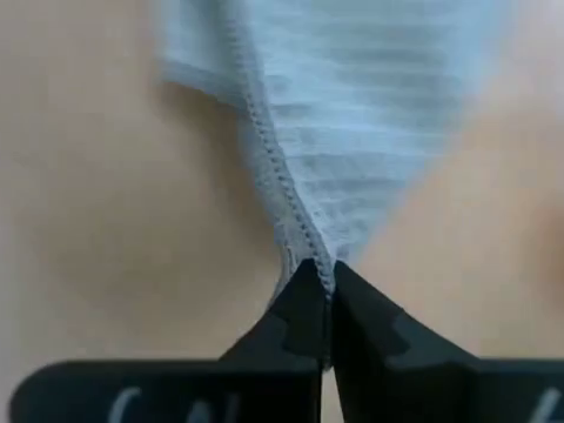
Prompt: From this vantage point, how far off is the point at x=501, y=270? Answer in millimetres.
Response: Somewhere near 178 millimetres.

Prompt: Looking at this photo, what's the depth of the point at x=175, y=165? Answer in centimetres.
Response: Roughly 12.6 centimetres from the viewpoint.

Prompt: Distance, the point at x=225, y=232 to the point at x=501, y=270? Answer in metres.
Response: Around 0.133 metres.

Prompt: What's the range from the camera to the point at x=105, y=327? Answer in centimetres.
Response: Around 12.1 centimetres.

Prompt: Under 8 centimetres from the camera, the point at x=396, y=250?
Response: Nope

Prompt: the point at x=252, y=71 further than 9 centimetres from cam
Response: Yep

